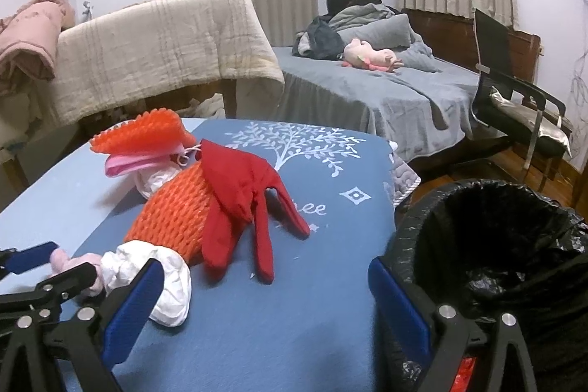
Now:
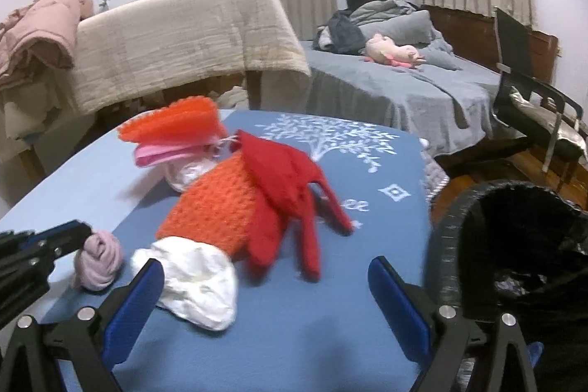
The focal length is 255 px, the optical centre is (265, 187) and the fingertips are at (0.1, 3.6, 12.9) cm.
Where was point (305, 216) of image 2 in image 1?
[258, 221]
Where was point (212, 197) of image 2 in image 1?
[172, 204]
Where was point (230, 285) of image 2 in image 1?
[183, 284]
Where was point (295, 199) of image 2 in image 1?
[246, 205]
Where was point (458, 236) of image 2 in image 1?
[417, 238]
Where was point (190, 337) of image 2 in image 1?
[152, 334]
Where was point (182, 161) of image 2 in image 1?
[150, 170]
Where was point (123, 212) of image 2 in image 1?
[98, 220]
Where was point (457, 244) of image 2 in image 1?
[415, 245]
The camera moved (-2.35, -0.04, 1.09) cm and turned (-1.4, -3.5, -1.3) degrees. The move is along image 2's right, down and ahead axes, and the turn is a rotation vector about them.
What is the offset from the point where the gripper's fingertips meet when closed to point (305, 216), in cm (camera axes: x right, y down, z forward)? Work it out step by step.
In image 1: (258, 221)
Lens distortion: small
Corrected for the turn = (258, 221) rotated by (1.4, 3.5, 1.3) degrees = (273, 215)
Parallax in x = 273 − 305 = -32 px
Pixels from centre = 273 − 265 = 8 px
Depth = (focal length × move right − pixels from centre × move ahead) / parallax = (255 × (-2.35) − 8 × 1.09) / (-32) = (-599.25 − 8.72) / (-32) = -607.97 / (-32) = 19.0 cm
Right of the camera = (x − centre x) × depth / focal length = (305 − 265) × 19.0 / 255 = 3.0 cm
Down from the camera = (y − centre y) × depth / focal length = (216 − 187) × 19.0 / 255 = 2.2 cm
From the fingertips = (right, down, depth) − fingertips = (3.0, 2.2, 19.0) − (0.1, 3.6, 12.9) = (2.9, -1.4, 6.1) cm
Would the fingertips close on that exact spot? no
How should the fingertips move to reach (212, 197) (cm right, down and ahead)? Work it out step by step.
In image 1: (172, 204)
Lens distortion: too large to triangulate
Depth ≈ 19.3 cm
Right of the camera = (x − centre x) × depth / focal length = (212 − 265) × 19.3 / 255 = -4.0 cm
Down from the camera = (y − centre y) × depth / focal length = (197 − 187) × 19.3 / 255 = 0.8 cm
From the fingertips = (right, down, depth) − fingertips = (-4.0, 0.8, 19.3) − (0.1, 3.6, 12.9) = (-4.1, -2.8, 6.4) cm
Would the fingertips close on that exact spot? no
